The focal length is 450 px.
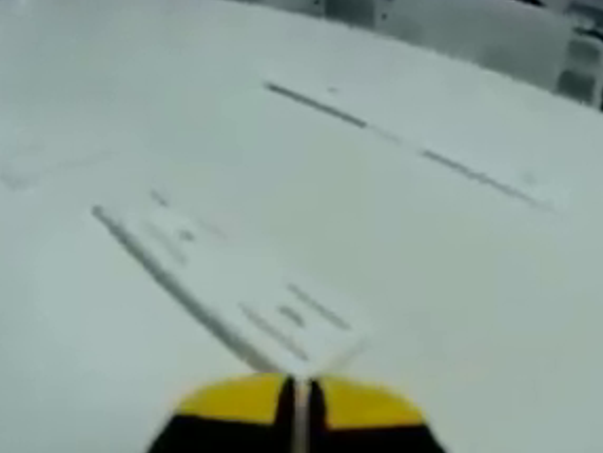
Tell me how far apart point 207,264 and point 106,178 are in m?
0.085

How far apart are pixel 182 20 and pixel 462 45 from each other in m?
0.654

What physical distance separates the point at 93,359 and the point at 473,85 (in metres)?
0.582

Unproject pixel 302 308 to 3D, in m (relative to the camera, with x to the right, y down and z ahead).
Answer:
(0.000, 0.031, 0.165)

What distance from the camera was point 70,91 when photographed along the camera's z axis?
309mm

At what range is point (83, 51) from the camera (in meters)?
0.407

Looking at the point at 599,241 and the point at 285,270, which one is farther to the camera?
the point at 599,241

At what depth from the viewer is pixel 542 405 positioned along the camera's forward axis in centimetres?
13.6

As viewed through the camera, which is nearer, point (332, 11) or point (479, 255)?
point (479, 255)

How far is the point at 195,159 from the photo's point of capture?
0.248 m

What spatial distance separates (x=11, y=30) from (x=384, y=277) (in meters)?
0.591

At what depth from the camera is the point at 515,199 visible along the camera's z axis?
0.882ft

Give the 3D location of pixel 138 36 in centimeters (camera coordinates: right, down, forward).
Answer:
(-21.0, -23.7, 49.7)

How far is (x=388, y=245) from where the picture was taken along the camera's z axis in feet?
0.678

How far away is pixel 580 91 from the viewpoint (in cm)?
142.5

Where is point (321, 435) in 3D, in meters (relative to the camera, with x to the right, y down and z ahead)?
(0.004, 0.045, 0.087)

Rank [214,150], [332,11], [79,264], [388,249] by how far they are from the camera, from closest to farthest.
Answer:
[79,264] → [388,249] → [214,150] → [332,11]

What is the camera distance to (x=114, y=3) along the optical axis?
29.08 inches

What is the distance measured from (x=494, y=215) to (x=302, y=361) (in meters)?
0.160

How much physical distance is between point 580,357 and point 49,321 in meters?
0.207

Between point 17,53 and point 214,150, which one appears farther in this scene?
point 17,53

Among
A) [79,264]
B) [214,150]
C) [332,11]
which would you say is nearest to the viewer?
[79,264]

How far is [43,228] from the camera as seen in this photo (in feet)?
0.568
